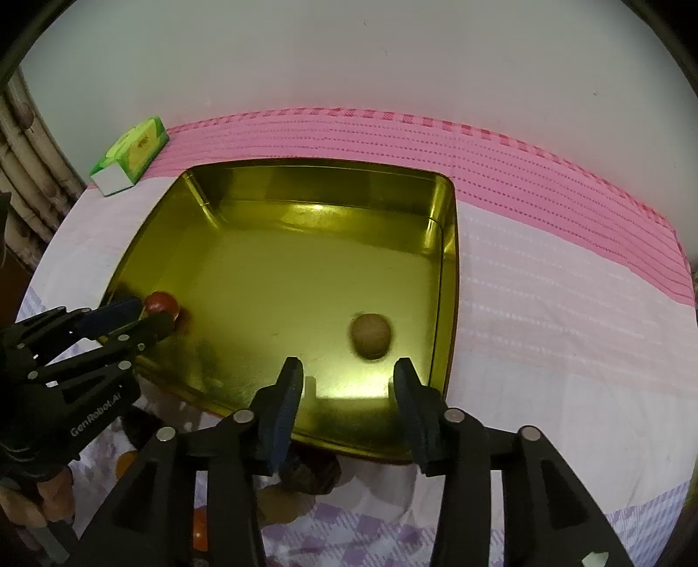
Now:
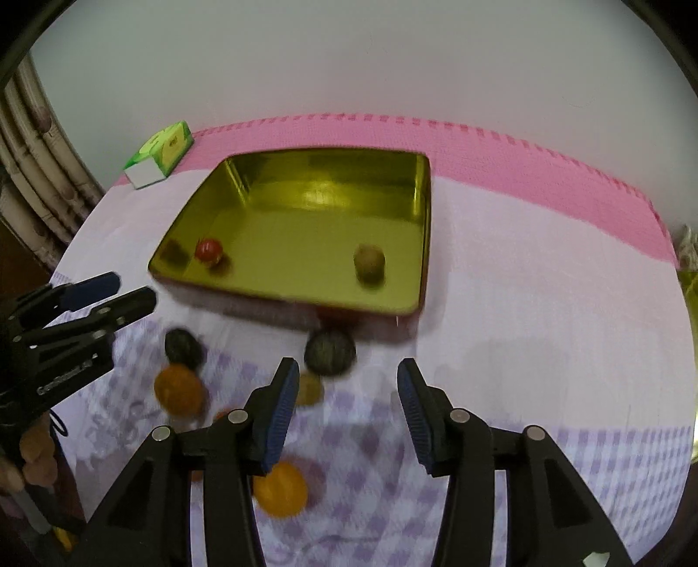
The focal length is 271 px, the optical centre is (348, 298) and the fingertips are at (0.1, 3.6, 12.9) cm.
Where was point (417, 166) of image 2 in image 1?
[435, 191]
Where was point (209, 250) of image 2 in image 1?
[159, 308]
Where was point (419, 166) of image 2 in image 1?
[438, 191]
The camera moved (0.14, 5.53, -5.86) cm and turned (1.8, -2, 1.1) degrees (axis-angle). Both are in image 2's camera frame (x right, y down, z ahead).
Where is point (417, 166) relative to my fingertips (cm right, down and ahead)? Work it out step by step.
Same point in image 1: (435, 191)
Lens distortion: too large to triangulate
Estimated depth ≈ 23.3 cm
Right of the camera ≈ 6.6 cm
Down from the camera ≈ -12.7 cm
From the fingertips = (right, down, depth) − fingertips = (6.6, -12.7, 23.3) − (0.1, 3.6, 12.9) = (6.5, -16.3, 10.4) cm
Between the fingers? no
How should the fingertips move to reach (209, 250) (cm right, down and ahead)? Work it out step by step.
Same point in image 1: (159, 308)
Lens distortion: too large to triangulate
Estimated depth ≈ 23.0 cm
Right of the camera ≈ -13.2 cm
Down from the camera ≈ -4.6 cm
From the fingertips = (right, down, depth) − fingertips = (-13.2, -4.6, 23.0) − (0.1, 3.6, 12.9) = (-13.3, -8.2, 10.1) cm
Between the fingers? no
